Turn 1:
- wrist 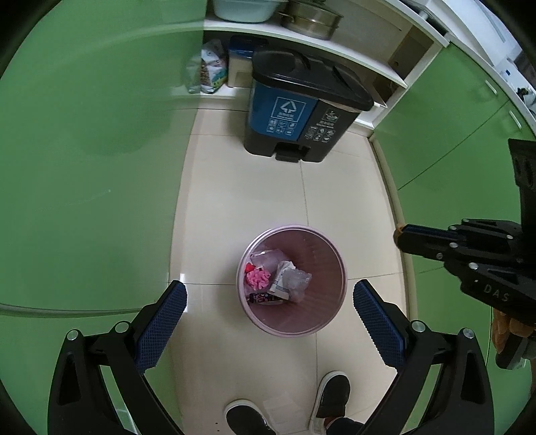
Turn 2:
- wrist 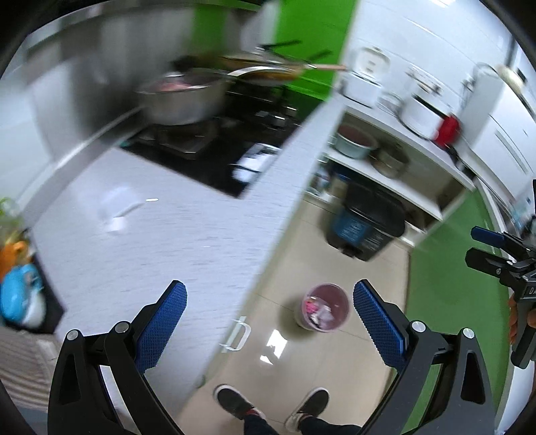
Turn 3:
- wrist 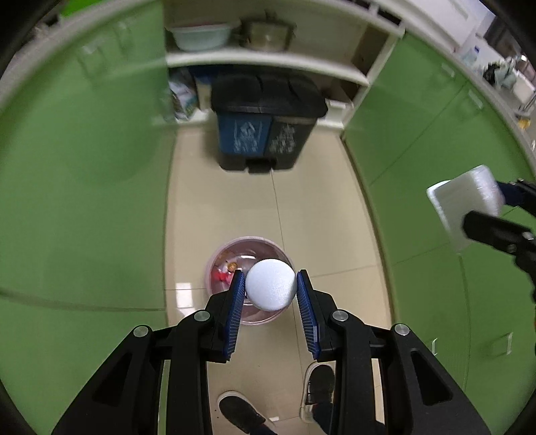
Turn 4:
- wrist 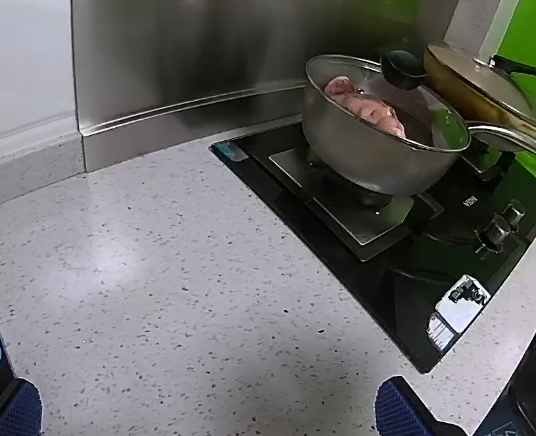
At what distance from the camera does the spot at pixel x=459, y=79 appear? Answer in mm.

652mm

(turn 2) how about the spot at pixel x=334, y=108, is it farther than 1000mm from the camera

no

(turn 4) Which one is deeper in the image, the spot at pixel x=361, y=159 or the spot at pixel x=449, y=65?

the spot at pixel x=449, y=65

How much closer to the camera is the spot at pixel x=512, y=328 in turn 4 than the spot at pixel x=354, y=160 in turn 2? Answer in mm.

683mm

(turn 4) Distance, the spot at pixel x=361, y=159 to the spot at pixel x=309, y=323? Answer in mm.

190mm

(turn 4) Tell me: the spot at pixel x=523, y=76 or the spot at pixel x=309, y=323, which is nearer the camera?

the spot at pixel x=309, y=323

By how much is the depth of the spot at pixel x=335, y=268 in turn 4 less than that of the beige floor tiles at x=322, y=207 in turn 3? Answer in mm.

442mm

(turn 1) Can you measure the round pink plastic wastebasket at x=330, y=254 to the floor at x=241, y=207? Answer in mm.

392mm

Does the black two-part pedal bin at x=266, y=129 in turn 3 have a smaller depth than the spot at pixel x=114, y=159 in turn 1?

no

